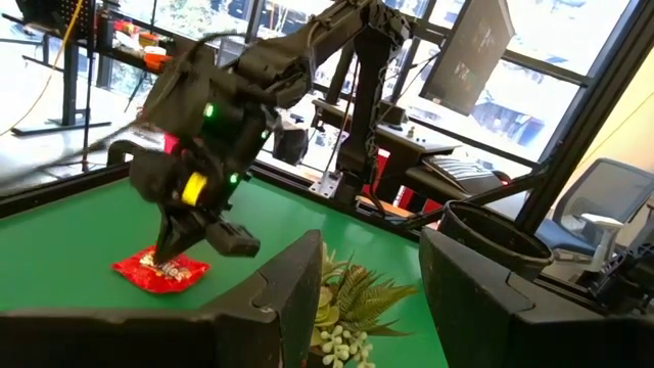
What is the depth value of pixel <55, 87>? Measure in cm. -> 287 cm
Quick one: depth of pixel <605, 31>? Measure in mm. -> 2815 mm
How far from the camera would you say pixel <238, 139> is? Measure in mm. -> 333 mm
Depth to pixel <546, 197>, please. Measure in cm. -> 63 cm
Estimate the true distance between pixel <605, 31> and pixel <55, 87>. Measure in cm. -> 480 cm
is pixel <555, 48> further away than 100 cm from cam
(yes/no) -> Yes
